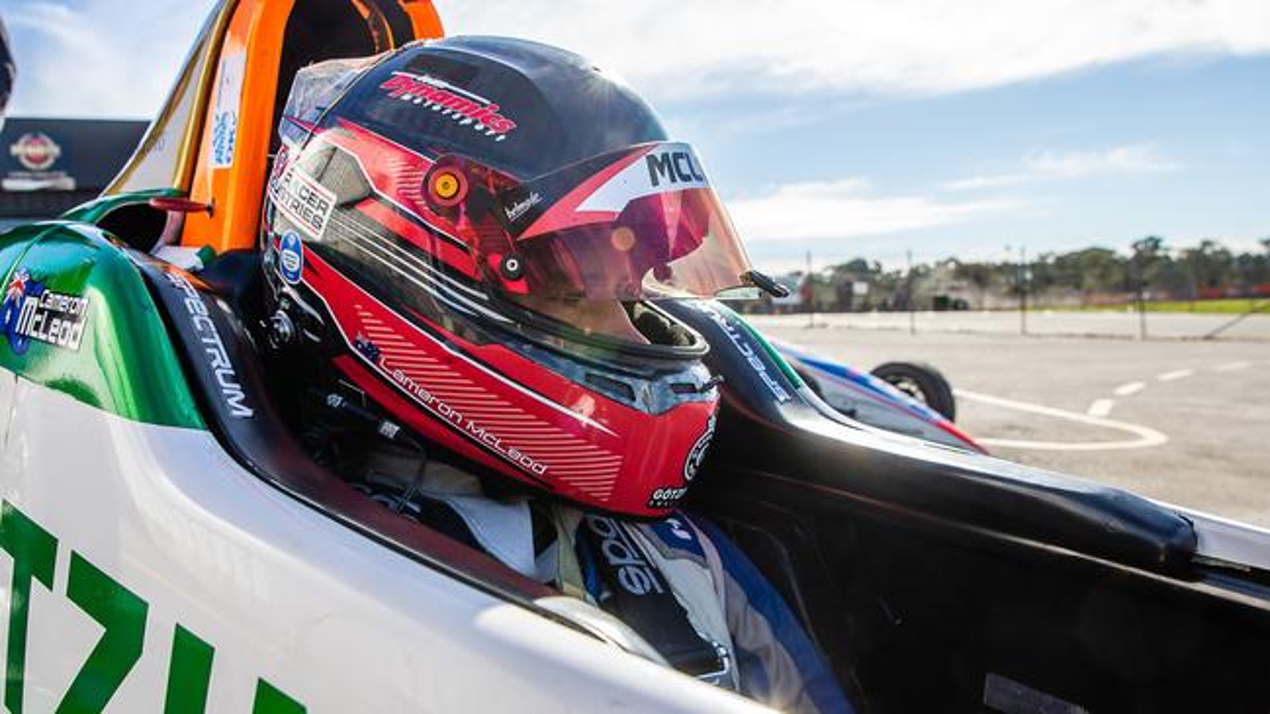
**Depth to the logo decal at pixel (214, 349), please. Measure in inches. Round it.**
Approximately 35 inches.

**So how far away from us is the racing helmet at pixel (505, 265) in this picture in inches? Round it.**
Approximately 35 inches.

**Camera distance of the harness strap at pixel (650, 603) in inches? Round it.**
Approximately 36 inches.

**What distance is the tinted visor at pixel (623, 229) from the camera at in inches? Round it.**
Approximately 35 inches.

